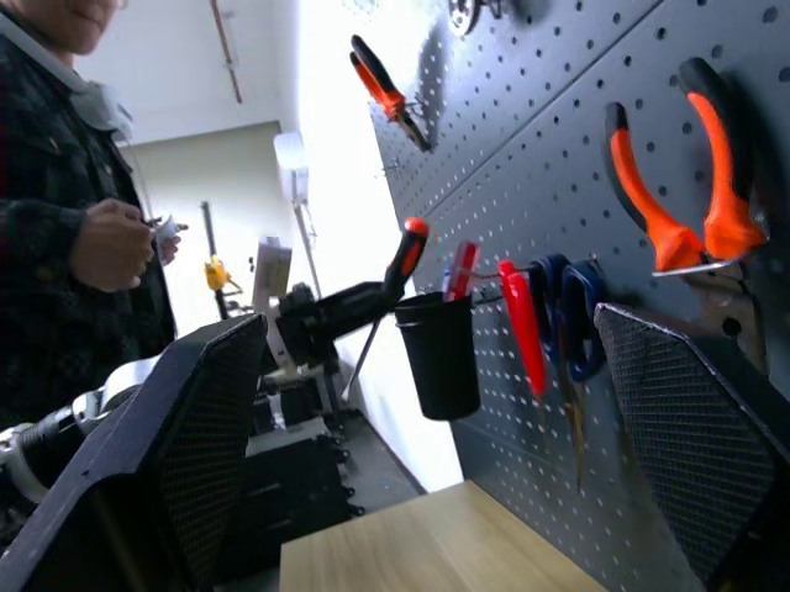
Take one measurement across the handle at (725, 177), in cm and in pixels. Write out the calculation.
Real size ≈ 8.3 cm
Opposite edges: (708, 64), (738, 257)
Size in the image = √((738 − 708)² + (257 − 64)²) = 195 px
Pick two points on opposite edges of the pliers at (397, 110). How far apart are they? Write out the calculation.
Real size ≈ 15.3 cm
Opposite edges: (351, 42), (425, 151)
Size in the image = √((425 − 351)² + (151 − 42)²) = 132 px
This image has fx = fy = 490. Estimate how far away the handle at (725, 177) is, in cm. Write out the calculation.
Depth = focal length × real size ÷ size in the image = 490 × 8.3 ÷ 195 = 20.9 cm
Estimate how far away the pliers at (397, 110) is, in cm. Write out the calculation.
Depth = focal length × real size ÷ size in the image = 490 × 15.3 ÷ 132 = 56.8 cm
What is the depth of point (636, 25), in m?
0.24
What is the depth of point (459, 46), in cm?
42.9
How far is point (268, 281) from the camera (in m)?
0.37
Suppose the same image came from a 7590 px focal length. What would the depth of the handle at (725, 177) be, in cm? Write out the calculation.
Depth = focal length × real size ÷ size in the image = 7590 × 8.3 ÷ 195 = 323.1 cm
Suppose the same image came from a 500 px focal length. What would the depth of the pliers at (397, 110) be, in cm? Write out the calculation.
Depth = focal length × real size ÷ size in the image = 500 × 15.3 ÷ 132 = 58.0 cm
